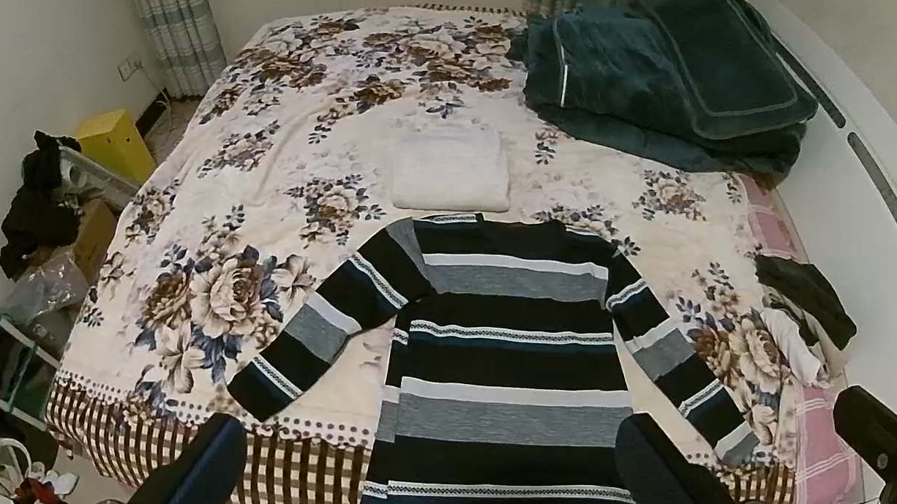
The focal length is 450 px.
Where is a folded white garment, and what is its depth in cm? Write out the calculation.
Position in the image: (451, 169)
Edge pixels: (391, 169), (508, 169)
Span in pixels = 508 - 391 = 117 px
True span ≈ 25.3 cm
Depth = focal length × true span / span in pixels = 450 × 25.3 / 117 = 97.3 cm
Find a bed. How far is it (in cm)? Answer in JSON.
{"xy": [294, 169], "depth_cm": 99.8}
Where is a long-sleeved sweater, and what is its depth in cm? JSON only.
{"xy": [502, 365], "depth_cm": 74.9}
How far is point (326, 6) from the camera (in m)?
1.724
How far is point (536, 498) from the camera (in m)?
0.623
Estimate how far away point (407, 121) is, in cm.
108.1
